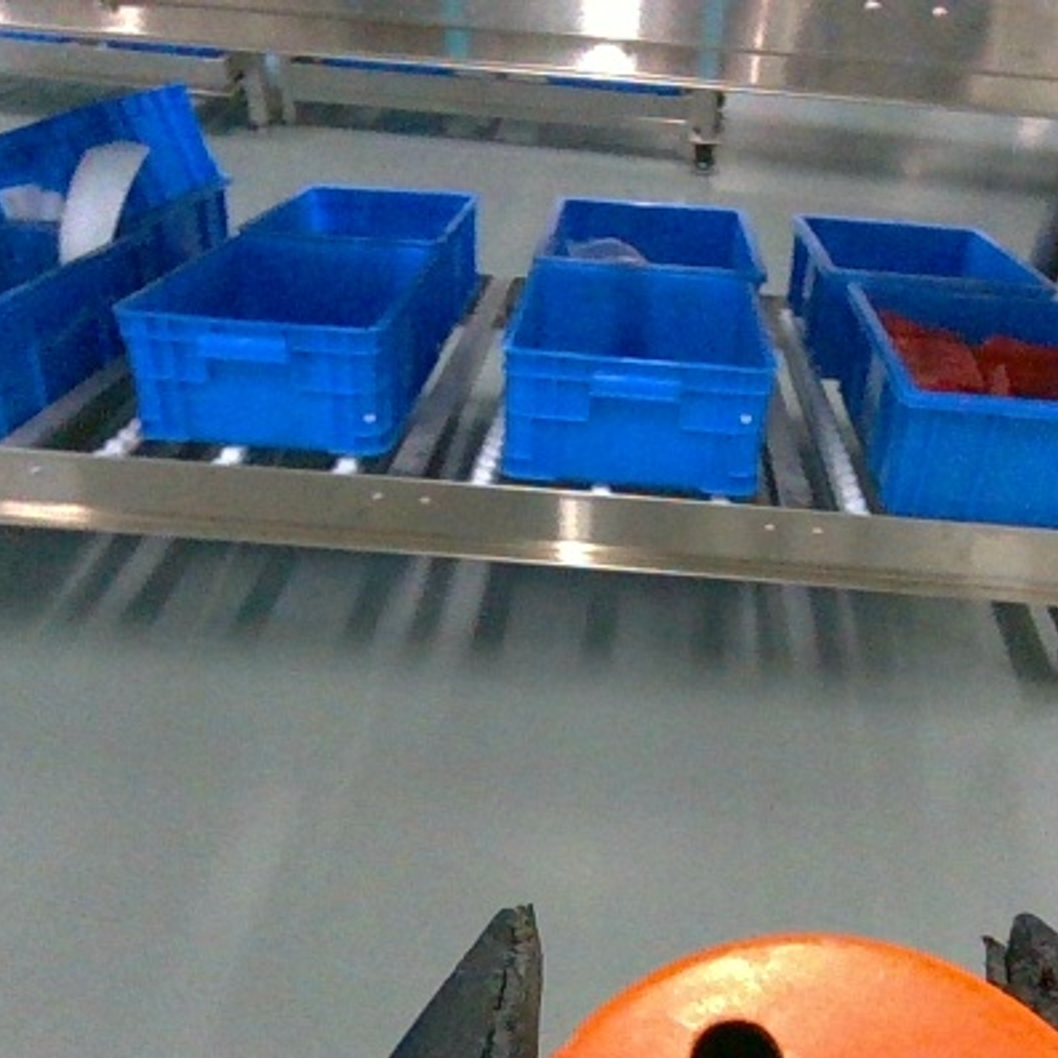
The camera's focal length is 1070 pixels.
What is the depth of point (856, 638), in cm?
172.2
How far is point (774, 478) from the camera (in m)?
1.388
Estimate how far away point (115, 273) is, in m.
1.579
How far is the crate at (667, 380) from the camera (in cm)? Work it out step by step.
Physical size ~ 31.4 cm
Opposite edges: (508, 370), (771, 387)
Apparent size = sqrt((771 - 508)**2 + (387 - 370)**2) = 264 px
Distance from the camera = focal length * physical size / apparent size = 1070 * 31.4 / 264 = 127.3 cm
